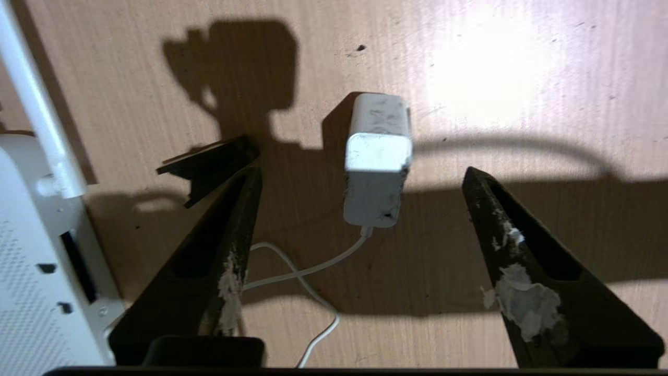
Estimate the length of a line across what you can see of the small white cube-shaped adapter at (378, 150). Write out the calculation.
Real size ≈ 7.7 cm
Opposite edges: (372, 226), (383, 94)
Apparent size = √((383 - 372)² + (226 - 94)²) = 132 px
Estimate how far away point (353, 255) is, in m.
0.246
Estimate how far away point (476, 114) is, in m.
0.205
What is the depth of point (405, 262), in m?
0.241
